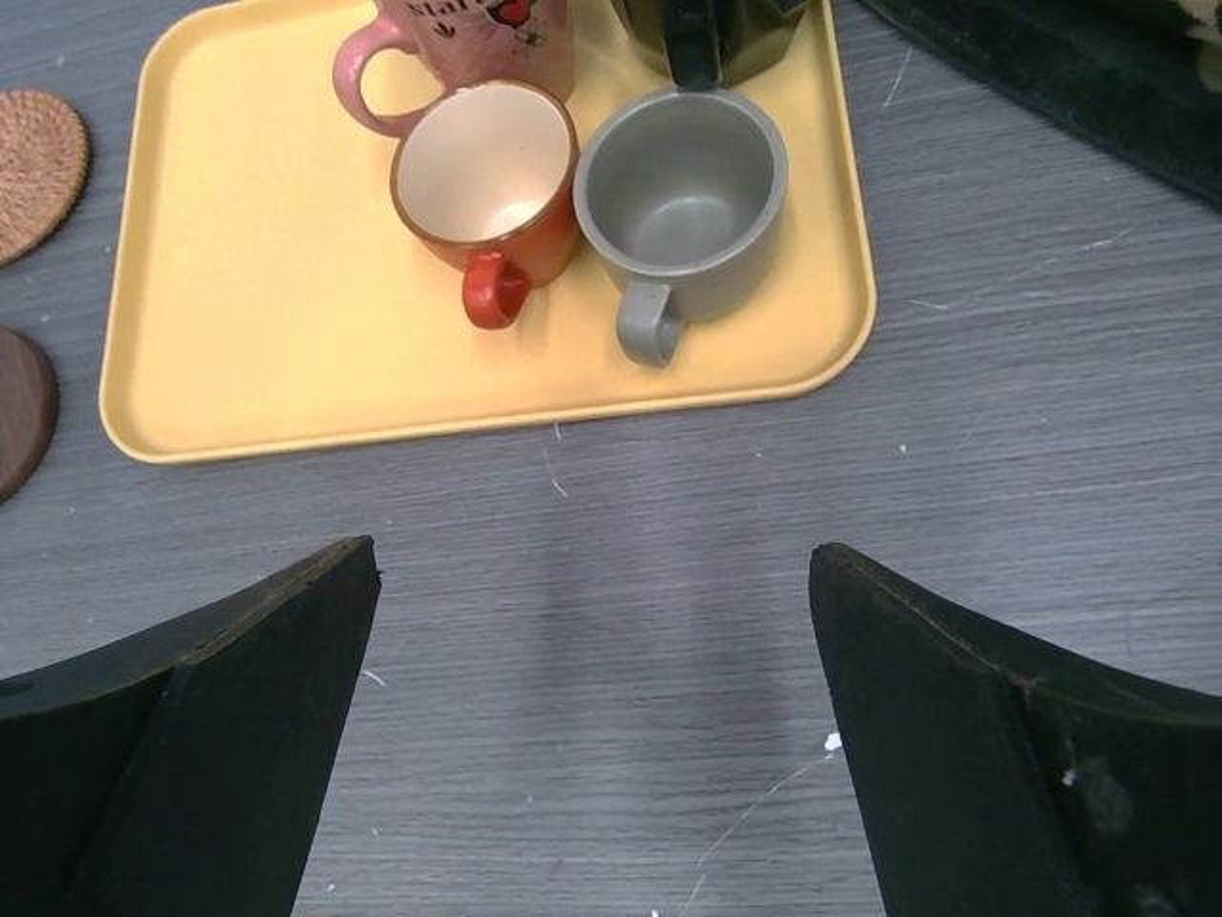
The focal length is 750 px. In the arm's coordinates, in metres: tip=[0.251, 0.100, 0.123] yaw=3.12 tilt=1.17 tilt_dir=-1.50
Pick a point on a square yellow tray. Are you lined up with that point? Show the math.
Square yellow tray: at (281, 316)
Going straight down, the gripper lands at: (665, 610)
Error right in the image ~ -0.157 m
Error up in the image ~ 0.124 m
Image right, in the arm's axes = (cos(yaw), sin(yaw)) = (cos(3.12), sin(3.12)) = (-1.000, 0.022)
Image up, in the arm's axes = (-sin(yaw), cos(yaw)) = (-0.022, -1.000)
Move = error right * image right + error up * image up = -0.157 * (-1.000, 0.022) + 0.124 * (-0.022, -1.000) = (0.154, -0.127) m
New position = tip + move = (0.251, 0.100) + (0.154, -0.127) = (0.405, -0.027) m
Length of the move = sqrt(0.154**2 + (-0.127)**2) = 0.200 m
Lined up (within 0.02 m)? 0.200 >= 0.02, so no
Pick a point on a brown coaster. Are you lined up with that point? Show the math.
Brown coaster: at (44, 138)
Going straight down, the gripper lands at: (665, 610)
Error right in the image ~ -0.294 m
Error up in the image ~ 0.230 m
Image right, in the arm's axes = (cos(yaw), sin(yaw)) = (cos(3.12), sin(3.12)) = (-1.000, 0.022)
Image up, in the arm's axes = (-sin(yaw), cos(yaw)) = (-0.022, -1.000)
Move = error right * image right + error up * image up = -0.294 * (-1.000, 0.022) + 0.230 * (-0.022, -1.000) = (0.289, -0.236) m
New position = tip + move = (0.251, 0.100) + (0.289, -0.236) = (0.540, -0.136) m
Length of the move = sqrt(0.289**2 + (-0.236)**2) = 0.373 m
Lined up (within 0.02 m)? 0.373 >= 0.02, so no
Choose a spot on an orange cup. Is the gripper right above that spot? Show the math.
Orange cup: at (482, 172)
Going straight down, the gripper lands at: (665, 610)
Error right in the image ~ -0.058 m
Error up in the image ~ 0.156 m
Image right, in the arm's axes = (cos(yaw), sin(yaw)) = (cos(3.12), sin(3.12)) = (-1.000, 0.022)
Image up, in the arm's axes = (-sin(yaw), cos(yaw)) = (-0.022, -1.000)
Move = error right * image right + error up * image up = -0.058 * (-1.000, 0.022) + 0.156 * (-0.022, -1.000) = (0.055, -0.157) m
New position = tip + move = (0.251, 0.100) + (0.055, -0.157) = (0.306, -0.057) m
Length of the move = sqrt(0.055**2 + (-0.157)**2) = 0.166 m
Lined up (within 0.02 m)? 0.166 >= 0.02, so no
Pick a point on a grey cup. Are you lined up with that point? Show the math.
Grey cup: at (680, 182)
Going straight down, the gripper lands at: (665, 610)
Error right in the image ~ 0.013 m
Error up in the image ~ 0.148 m
Image right, in the arm's axes = (cos(yaw), sin(yaw)) = (cos(3.12), sin(3.12)) = (-1.000, 0.022)
Image up, in the arm's axes = (-sin(yaw), cos(yaw)) = (-0.022, -1.000)
Move = error right * image right + error up * image up = 0.013 * (-1.000, 0.022) + 0.148 * (-0.022, -1.000) = (-0.016, -0.148) m
New position = tip + move = (0.251, 0.100) + (-0.016, -0.148) = (0.235, -0.048) m
Length of the move = sqrt((-0.016)**2 + (-0.148)**2) = 0.149 m
Lined up (within 0.02 m)? 0.149 >= 0.02, so no
